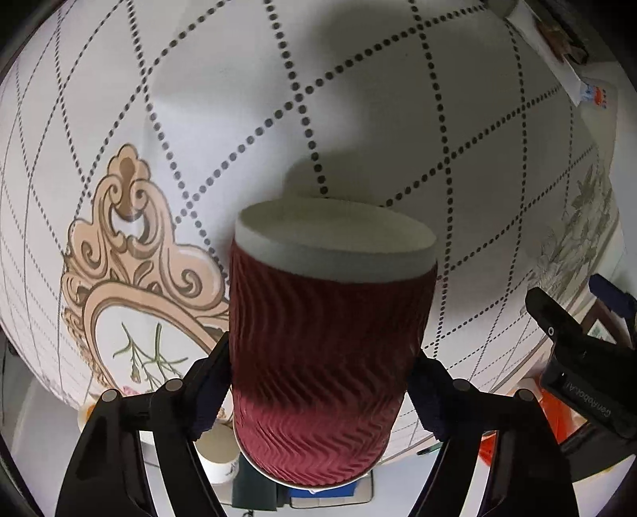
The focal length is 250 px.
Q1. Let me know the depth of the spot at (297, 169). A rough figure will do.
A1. 9 centimetres

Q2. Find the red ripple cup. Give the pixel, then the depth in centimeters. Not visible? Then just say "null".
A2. (327, 341), 7 centimetres

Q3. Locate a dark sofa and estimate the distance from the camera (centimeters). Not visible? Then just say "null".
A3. null

